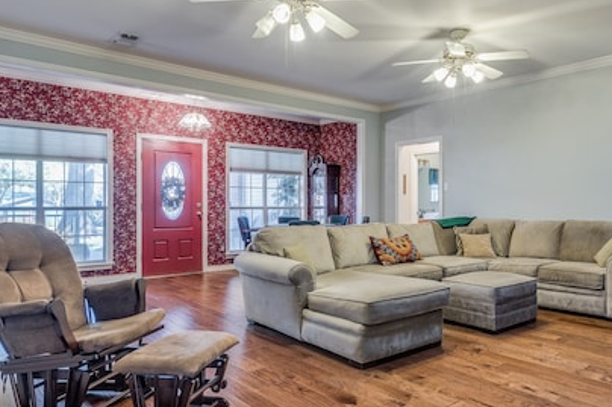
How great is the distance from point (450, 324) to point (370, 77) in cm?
312

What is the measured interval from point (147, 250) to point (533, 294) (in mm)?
5422

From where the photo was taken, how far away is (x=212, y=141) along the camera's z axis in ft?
25.3

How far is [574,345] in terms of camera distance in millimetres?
3281

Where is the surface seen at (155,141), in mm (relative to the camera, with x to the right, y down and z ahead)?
(-2211, -950, 7216)

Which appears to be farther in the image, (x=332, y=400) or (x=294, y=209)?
(x=294, y=209)

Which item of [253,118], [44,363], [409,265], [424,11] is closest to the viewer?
[44,363]

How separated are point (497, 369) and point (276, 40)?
11.2ft

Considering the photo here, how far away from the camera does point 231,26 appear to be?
13.2ft

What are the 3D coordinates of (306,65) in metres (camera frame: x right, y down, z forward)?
(0.03, -1.57, 5.18)

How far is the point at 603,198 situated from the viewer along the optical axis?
461cm

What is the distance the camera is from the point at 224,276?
23.7ft

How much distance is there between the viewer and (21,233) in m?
2.97

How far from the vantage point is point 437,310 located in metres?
3.38

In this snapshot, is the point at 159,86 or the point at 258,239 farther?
the point at 159,86

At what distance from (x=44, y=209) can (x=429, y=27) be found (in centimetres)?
545

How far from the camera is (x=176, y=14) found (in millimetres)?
3840

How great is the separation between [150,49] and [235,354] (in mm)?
3105

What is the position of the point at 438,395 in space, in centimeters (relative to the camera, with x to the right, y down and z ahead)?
(76, 109, 257)

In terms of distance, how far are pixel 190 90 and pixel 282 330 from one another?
3.06 meters

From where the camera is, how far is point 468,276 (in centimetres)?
402

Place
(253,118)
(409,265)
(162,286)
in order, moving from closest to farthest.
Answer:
(409,265)
(162,286)
(253,118)

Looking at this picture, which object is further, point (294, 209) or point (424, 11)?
point (294, 209)
